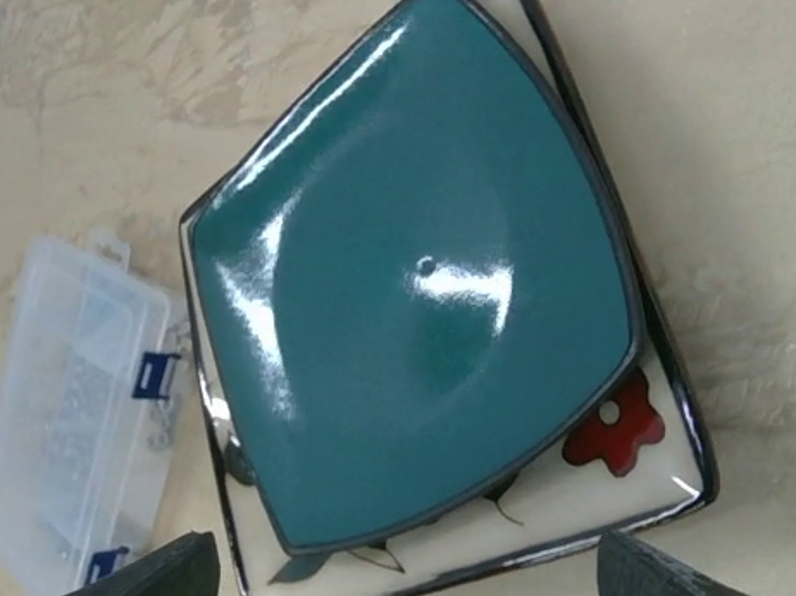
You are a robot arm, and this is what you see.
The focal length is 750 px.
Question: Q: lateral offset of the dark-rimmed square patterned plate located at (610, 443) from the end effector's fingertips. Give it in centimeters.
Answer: Right 6.7 centimeters.

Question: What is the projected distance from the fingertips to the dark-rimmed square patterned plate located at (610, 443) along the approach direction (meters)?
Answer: 0.077 meters.

